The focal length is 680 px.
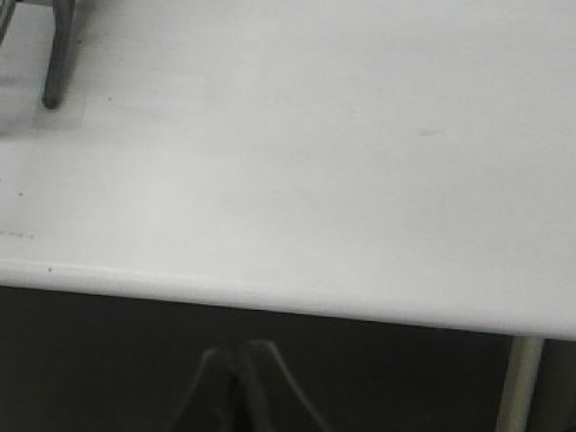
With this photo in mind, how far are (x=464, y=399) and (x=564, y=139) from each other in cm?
73.1

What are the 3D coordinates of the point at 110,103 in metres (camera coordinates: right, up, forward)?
(-0.114, 0.072, 0.433)

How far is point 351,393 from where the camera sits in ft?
3.577

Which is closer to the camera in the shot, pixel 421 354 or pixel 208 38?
pixel 208 38

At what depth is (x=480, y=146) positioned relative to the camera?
17.86 inches

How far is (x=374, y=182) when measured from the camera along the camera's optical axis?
43.0cm

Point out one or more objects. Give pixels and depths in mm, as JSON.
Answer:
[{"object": "white table", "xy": [347, 104], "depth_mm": 457}]

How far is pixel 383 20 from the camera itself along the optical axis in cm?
49.9

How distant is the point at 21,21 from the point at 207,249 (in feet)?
0.695

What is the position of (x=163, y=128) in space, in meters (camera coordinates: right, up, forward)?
(-0.079, 0.056, 0.429)

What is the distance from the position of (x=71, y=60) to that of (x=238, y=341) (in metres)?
0.633

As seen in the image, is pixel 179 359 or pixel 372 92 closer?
pixel 372 92

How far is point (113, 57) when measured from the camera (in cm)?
45.0

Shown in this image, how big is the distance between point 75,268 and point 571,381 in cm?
68.1

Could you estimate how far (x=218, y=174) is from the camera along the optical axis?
41.8cm

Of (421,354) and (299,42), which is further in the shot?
(421,354)

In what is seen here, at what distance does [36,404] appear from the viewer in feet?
3.387

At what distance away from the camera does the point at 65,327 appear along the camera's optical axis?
107.8 cm
